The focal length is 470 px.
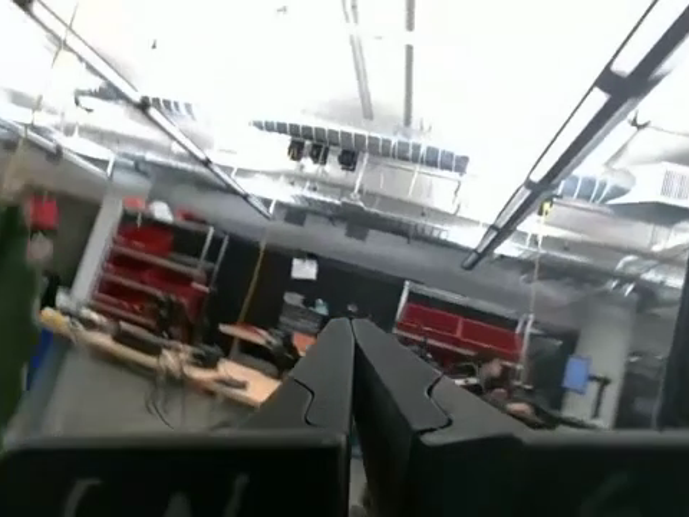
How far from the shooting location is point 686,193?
3.880 m

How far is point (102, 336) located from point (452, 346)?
3539 mm

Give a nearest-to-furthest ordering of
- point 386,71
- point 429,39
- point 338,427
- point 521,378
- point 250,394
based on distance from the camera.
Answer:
point 338,427 → point 250,394 → point 429,39 → point 386,71 → point 521,378

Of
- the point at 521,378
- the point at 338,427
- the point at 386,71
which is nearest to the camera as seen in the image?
the point at 338,427

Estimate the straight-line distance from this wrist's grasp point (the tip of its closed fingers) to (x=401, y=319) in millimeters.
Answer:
5043

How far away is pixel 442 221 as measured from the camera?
5259mm

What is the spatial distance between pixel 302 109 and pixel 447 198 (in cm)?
179.6

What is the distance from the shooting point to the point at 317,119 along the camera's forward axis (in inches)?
184.65

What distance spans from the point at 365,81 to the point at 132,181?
3.370 m

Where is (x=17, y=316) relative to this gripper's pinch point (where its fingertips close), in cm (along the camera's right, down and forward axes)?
(-15.2, 0.7, 9.1)

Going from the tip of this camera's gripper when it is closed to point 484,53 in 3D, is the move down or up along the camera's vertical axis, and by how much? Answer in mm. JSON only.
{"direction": "up", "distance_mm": 1421}

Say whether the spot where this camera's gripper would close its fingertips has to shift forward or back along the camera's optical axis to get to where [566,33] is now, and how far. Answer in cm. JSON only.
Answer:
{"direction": "forward", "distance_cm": 277.3}

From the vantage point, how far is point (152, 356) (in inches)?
88.88

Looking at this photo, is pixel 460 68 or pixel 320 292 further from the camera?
pixel 320 292

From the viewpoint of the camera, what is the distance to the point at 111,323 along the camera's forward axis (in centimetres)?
259.4

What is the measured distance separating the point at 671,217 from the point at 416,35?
2786 millimetres

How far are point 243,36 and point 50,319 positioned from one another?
275.6 cm

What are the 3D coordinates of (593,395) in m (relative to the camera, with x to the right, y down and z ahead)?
(2.230, 1.234, 4.316)

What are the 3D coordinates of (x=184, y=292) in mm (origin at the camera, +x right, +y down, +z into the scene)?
(-1893, 397, 5354)

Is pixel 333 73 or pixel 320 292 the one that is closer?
pixel 333 73

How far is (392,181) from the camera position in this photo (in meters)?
5.143

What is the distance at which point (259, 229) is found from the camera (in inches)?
220.02

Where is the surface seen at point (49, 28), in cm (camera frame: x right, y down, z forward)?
(-181.0, -141.7, 270.8)

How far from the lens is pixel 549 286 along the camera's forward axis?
5077mm

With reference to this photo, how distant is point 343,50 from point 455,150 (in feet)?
4.699

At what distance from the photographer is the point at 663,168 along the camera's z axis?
3.968 meters

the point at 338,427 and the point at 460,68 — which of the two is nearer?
the point at 338,427
